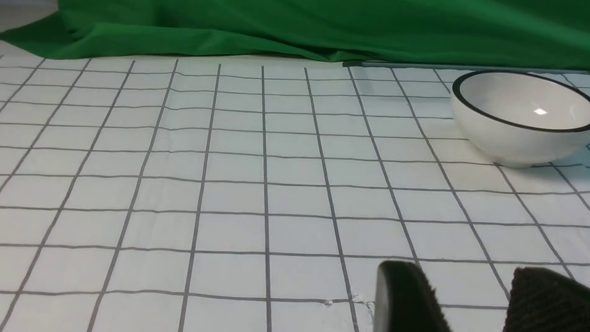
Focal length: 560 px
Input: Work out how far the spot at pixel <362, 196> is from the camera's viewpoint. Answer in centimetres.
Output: Roughly 41.3 centimetres.
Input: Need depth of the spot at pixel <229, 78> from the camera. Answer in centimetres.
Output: That's 57.9 centimetres.
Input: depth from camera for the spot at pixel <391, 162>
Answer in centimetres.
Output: About 45.8 centimetres from the camera.
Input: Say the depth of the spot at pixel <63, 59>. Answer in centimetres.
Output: Close to 59.2 centimetres.
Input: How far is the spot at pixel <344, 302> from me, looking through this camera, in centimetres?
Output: The spot at pixel <344, 302> sits about 32.2 centimetres away.
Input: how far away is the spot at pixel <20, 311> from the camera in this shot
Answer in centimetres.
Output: 29.7 centimetres or so.
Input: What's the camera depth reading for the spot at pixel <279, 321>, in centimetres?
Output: Somewhere near 30.6 centimetres.
